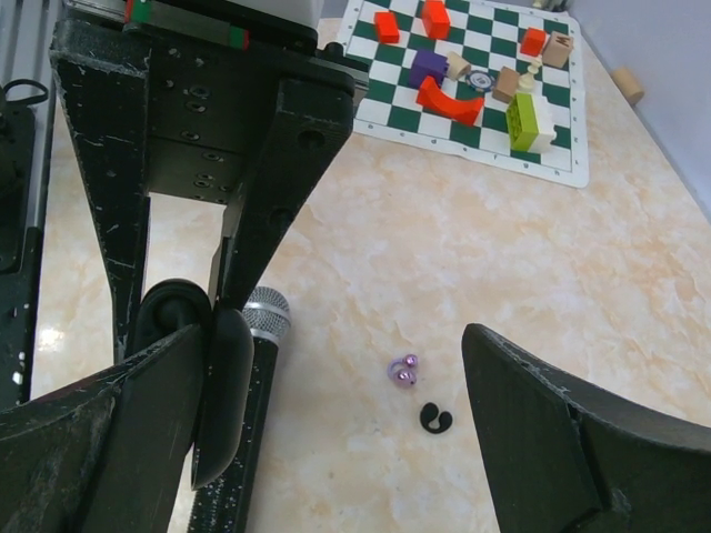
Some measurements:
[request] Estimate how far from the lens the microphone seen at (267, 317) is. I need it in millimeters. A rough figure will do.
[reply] 377
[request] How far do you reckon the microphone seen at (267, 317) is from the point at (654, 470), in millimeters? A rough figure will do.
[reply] 335
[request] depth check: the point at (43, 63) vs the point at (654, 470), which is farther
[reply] point at (43, 63)
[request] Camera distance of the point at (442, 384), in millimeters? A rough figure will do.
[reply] 418
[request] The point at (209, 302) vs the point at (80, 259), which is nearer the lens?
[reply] point at (209, 302)
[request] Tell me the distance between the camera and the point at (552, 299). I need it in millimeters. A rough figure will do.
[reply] 477
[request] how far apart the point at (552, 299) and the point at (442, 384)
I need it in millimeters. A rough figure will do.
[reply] 150
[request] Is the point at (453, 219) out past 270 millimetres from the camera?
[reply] Yes
